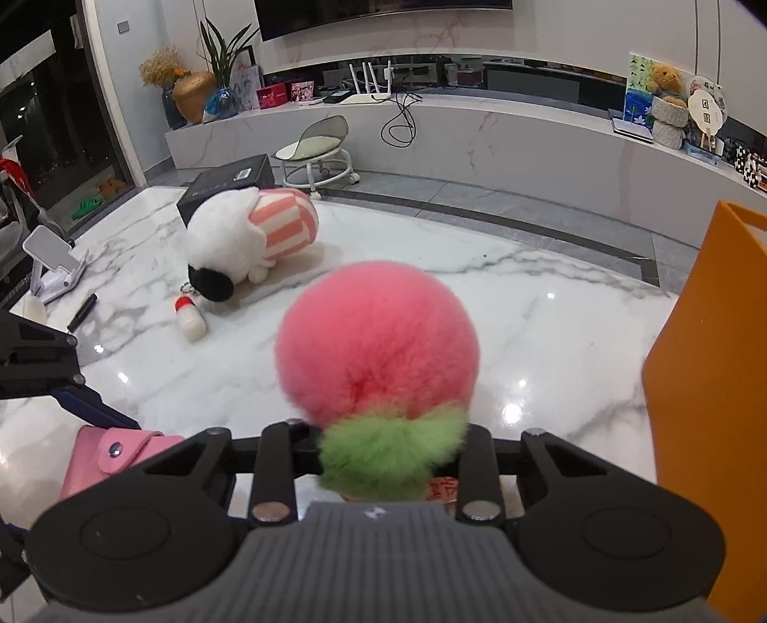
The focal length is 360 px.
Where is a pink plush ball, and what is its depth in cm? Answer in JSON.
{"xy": [378, 345], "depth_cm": 10.5}
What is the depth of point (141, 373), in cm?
23.1
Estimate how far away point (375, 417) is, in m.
0.097
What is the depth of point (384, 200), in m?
1.251
